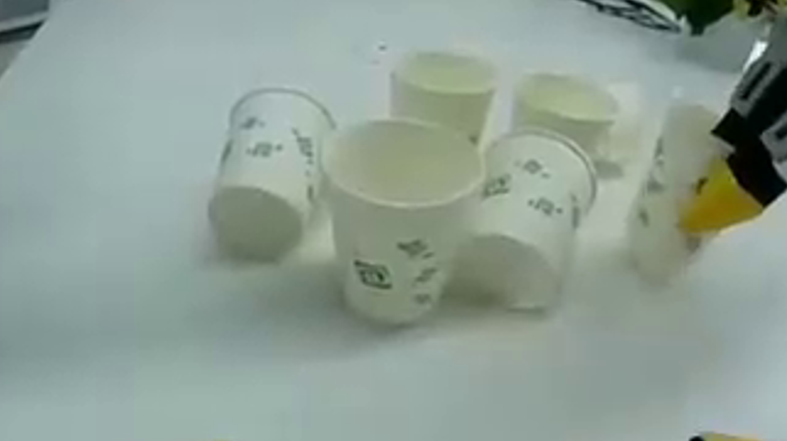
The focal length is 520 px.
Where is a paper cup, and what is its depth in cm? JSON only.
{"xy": [538, 194], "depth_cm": 26.6}
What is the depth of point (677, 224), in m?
0.28
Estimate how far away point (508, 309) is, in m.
0.28
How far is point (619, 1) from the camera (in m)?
1.09
